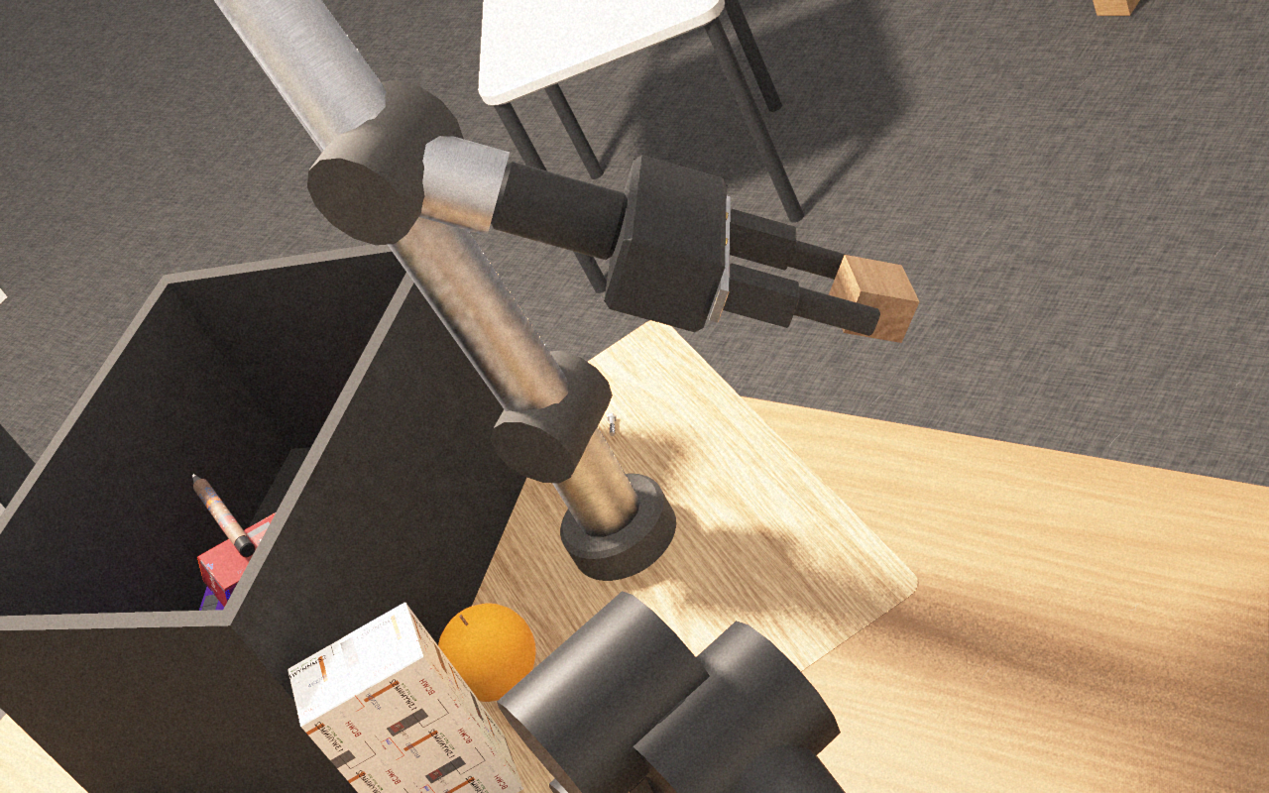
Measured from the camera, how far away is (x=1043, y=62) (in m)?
3.173

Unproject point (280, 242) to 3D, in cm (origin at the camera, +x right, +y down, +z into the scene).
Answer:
(-77.5, -33.7, 383.6)

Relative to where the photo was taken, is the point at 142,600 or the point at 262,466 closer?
the point at 142,600

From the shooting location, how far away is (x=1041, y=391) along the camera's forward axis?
101.58 inches

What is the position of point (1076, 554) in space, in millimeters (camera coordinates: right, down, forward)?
(307, 110, 1219)

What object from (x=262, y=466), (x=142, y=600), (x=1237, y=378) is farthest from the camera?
(x=1237, y=378)

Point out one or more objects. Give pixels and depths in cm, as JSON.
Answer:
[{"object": "block", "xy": [877, 293], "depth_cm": 106.8}, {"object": "box", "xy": [400, 714], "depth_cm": 119.0}]

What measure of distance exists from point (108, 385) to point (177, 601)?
0.660 ft

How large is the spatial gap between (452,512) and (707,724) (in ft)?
1.872

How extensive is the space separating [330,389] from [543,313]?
164.5cm

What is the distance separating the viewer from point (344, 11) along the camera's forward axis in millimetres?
4598

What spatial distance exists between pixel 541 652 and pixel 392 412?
0.718ft

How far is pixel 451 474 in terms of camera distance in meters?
1.418

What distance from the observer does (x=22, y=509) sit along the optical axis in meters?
1.391

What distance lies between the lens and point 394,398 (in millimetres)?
1357

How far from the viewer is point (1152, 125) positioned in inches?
114.98

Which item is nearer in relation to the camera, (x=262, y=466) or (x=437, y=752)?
(x=437, y=752)

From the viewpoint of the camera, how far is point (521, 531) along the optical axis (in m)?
1.470
